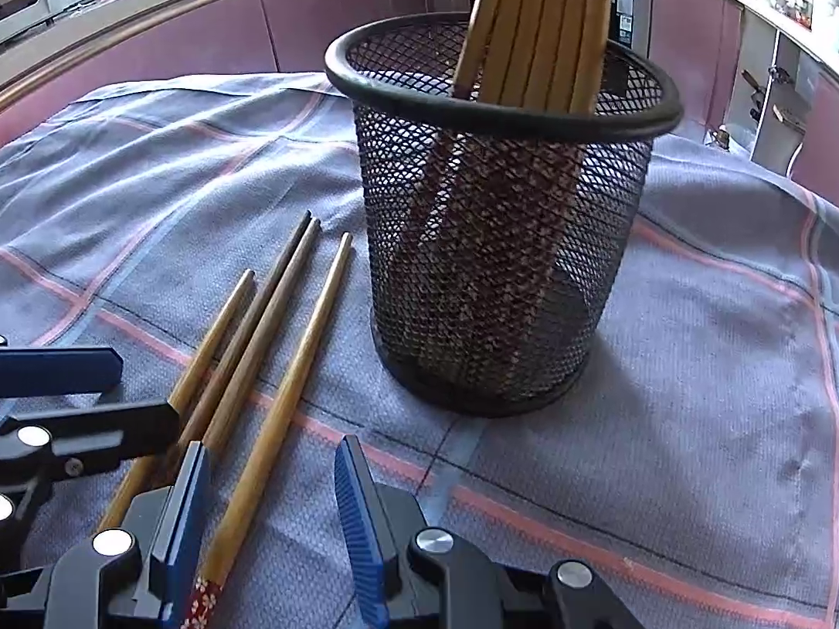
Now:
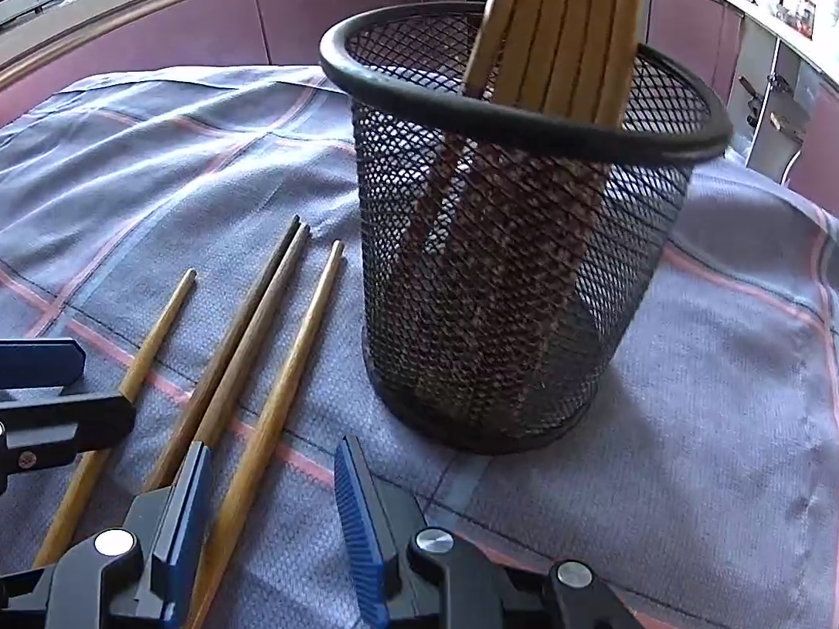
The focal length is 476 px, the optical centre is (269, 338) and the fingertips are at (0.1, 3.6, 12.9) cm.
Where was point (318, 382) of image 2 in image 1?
[331, 357]
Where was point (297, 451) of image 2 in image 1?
[313, 417]
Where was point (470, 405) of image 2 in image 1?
[467, 368]
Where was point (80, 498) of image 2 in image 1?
[132, 485]
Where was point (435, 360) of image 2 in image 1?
[434, 331]
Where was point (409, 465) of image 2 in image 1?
[414, 426]
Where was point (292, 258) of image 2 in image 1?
[304, 249]
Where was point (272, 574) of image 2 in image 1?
[291, 528]
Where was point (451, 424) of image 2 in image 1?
[452, 389]
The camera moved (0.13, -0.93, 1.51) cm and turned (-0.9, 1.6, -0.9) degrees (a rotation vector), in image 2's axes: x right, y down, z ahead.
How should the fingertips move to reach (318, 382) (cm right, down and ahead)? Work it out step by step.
Match in image 1: (331, 357)
Lens distortion: small
Corrected for the turn = (331, 357) rotated by (0.9, -1.6, 0.9) degrees = (317, 350)
Parallax in y = 350 - 382 = -32 px
Pixels from centre = 350 - 338 = 12 px
Depth = (focal length * move down - pixels from centre * move ahead) / parallax = (476 * (-0.93) - 12 * 1.51) / (-32) = (-442.68 - 18.12) / (-32) = -460.8 / (-32) = 14.4 cm
Right of the camera = (x - centre x) * depth / focal length = (318 - 269) * 14.4 / 476 = 1.5 cm
Down from the camera = (y - centre y) * depth / focal length = (382 - 338) * 14.4 / 476 = 1.3 cm
Offset = (right, down, depth) - fingertips = (1.5, 1.3, 14.4) - (0.1, 3.6, 12.9) = (1.4, -2.3, 1.5) cm
Would the fingertips close on that exact spot? no
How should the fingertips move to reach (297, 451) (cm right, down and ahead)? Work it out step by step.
Match in image 1: (313, 417)
Lens distortion: small
Corrected for the turn = (313, 417) rotated by (0.9, -1.6, 0.9) degrees = (298, 410)
Parallax in y = 410 - 451 = -41 px
Pixels from centre = 410 - 338 = 72 px
Depth = (focal length * move down - pixels from centre * move ahead) / parallax = (476 * (-0.93) - 72 * 1.51) / (-41) = (-442.68 - 108.72) / (-41) = -551.4 / (-41) = 13.4 cm
Right of the camera = (x - centre x) * depth / focal length = (297 - 269) * 13.4 / 476 = 0.8 cm
Down from the camera = (y - centre y) * depth / focal length = (451 - 338) * 13.4 / 476 = 3.2 cm
Offset = (right, down, depth) - fingertips = (0.8, 3.2, 13.4) - (0.1, 3.6, 12.9) = (0.7, -0.4, 0.5) cm
Would the fingertips close on that exact spot? maybe
